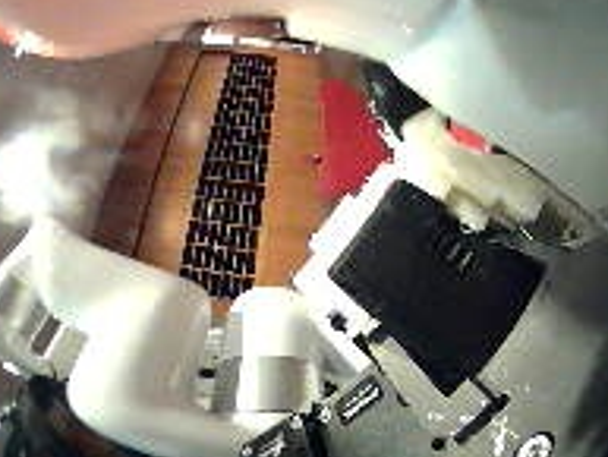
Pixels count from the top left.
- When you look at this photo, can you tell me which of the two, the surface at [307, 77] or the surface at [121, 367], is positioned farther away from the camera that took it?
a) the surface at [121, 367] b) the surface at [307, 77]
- b)
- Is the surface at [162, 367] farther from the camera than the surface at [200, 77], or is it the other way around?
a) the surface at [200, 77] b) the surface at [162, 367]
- a)
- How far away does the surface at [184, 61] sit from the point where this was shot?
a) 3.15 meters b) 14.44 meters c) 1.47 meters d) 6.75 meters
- a)
